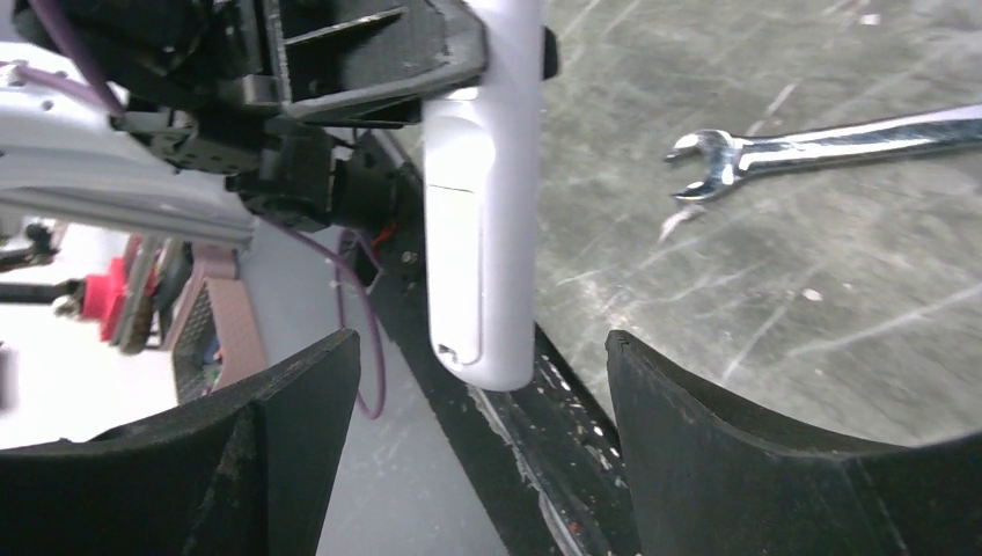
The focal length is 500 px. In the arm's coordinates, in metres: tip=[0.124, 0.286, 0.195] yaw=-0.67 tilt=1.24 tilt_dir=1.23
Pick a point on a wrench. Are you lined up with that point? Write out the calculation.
Wrench: pixel (741, 156)
Spot straight below the gripper: (719, 366)
Gap right in the image ≈ 0.028 m
Gap up in the image ≈ 0.114 m
Image right, in the arm's axes = (cos(yaw), sin(yaw)) = (cos(-0.67), sin(-0.67)) = (0.784, -0.621)
Image up, in the arm's axes = (-sin(yaw), cos(yaw)) = (0.621, 0.784)
Move = gap right × image right + gap up × image up = 0.028 × (0.784, -0.621) + 0.114 × (0.621, 0.784) = (0.093, 0.072) m
Goal = tip + move = (0.124, 0.286) + (0.093, 0.072) = (0.217, 0.358) m
Length of the move = √(0.093² + 0.072²) = 0.118 m
Lined up (within 0.02 m)? 0.118 ≥ 0.02, so no
